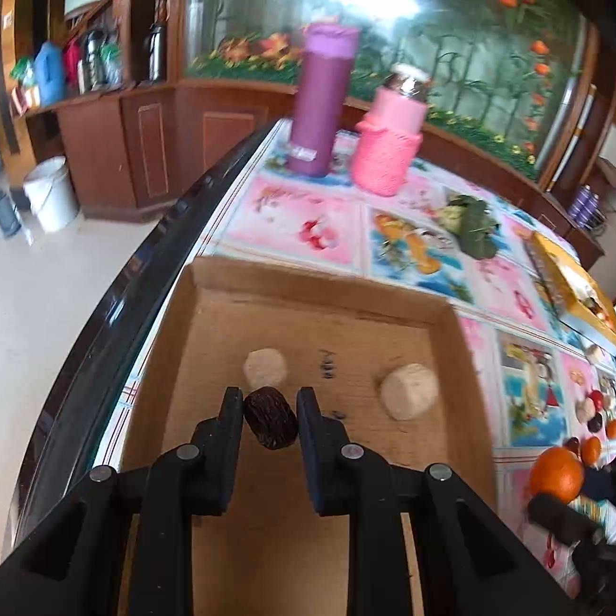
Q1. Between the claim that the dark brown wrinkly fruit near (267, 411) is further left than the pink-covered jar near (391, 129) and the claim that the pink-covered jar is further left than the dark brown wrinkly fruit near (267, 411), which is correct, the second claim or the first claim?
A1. the first claim

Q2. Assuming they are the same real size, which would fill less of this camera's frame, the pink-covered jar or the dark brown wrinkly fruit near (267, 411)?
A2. the pink-covered jar

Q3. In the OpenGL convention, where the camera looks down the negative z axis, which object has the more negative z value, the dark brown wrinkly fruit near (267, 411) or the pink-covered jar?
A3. the pink-covered jar

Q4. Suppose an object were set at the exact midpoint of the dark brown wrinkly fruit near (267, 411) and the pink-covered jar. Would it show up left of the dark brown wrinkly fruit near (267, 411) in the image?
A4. no

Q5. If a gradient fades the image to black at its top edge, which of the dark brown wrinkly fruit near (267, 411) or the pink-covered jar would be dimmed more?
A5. the pink-covered jar

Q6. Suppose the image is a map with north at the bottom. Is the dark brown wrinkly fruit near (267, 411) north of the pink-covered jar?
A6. yes

